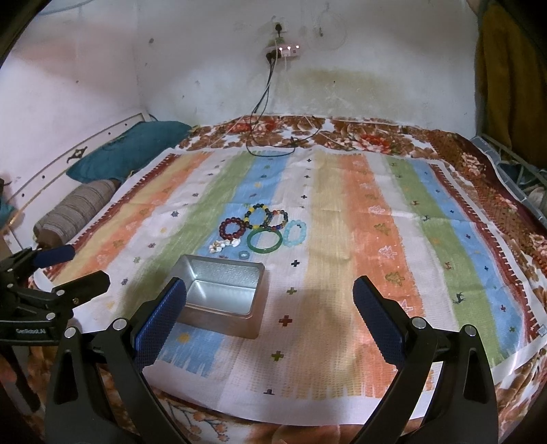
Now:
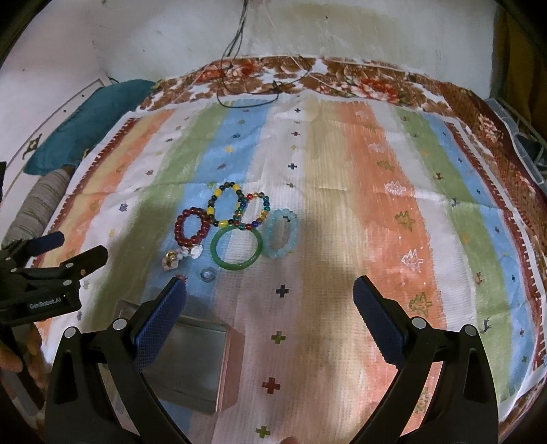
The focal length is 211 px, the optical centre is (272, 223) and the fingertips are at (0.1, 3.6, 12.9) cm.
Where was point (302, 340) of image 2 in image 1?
[307, 292]
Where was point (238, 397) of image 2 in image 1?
[259, 330]
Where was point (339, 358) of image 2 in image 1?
[334, 302]
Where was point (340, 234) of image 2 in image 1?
[334, 234]
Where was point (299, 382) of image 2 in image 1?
[305, 319]
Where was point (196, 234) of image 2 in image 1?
[236, 232]
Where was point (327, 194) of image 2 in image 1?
[326, 213]
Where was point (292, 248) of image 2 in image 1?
[302, 241]
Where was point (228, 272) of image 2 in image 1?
[258, 254]
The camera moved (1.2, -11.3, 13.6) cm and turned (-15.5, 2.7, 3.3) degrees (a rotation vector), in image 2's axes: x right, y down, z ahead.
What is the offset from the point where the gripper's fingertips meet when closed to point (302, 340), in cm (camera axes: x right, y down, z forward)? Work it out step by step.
Same point in image 1: (307, 292)
Lens distortion: too large to triangulate
Depth ≈ 20.7 cm
Right of the camera ≈ 3.2 cm
Down from the camera ≈ 13.0 cm
Offset = (right, down, depth) - fingertips = (3.2, 13.0, 20.7) - (0.1, 3.6, 12.9) = (3.1, 9.4, 7.8) cm
Between the fingers? no
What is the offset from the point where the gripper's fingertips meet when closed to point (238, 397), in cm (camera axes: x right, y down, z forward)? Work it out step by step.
Same point in image 1: (259, 330)
Lens distortion: too large to triangulate
Depth ≈ 17.0 cm
Right of the camera ≈ -3.8 cm
Down from the camera ≈ 19.0 cm
Offset = (right, down, depth) - fingertips = (-3.8, 19.0, 17.0) - (0.1, 3.6, 12.9) = (-3.9, 15.4, 4.1) cm
Between the fingers? no
